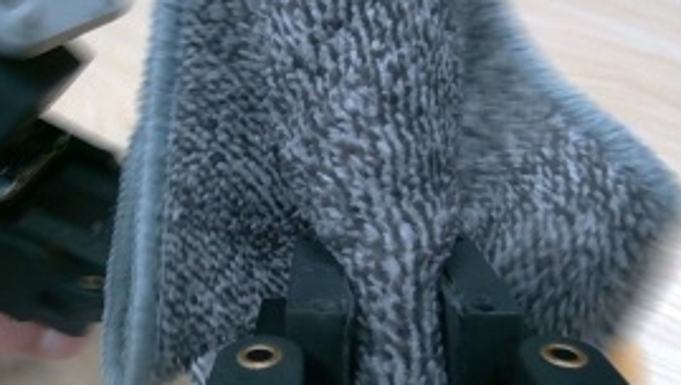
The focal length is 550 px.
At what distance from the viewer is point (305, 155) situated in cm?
8.7

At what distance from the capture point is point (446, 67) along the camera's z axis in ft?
0.30

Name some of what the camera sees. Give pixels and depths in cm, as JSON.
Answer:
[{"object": "cloth", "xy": [353, 120], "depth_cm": 8.6}]

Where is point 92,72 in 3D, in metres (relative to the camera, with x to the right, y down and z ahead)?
(-0.177, -0.085, 0.395)

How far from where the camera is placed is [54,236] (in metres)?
0.16

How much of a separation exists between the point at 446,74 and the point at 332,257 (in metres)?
0.04

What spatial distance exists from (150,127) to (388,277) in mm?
45

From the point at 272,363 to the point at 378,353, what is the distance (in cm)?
1.8

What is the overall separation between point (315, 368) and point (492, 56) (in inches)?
2.67

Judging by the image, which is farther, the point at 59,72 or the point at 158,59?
the point at 59,72

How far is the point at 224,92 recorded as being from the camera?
91mm

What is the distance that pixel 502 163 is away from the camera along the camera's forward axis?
103mm

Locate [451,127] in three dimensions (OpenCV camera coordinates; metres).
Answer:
(0.018, -0.010, 0.090)

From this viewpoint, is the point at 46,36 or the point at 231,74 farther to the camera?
the point at 46,36

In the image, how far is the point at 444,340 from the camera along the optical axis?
0.260 ft

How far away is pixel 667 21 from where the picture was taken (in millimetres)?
384

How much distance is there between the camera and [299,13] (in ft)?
0.28
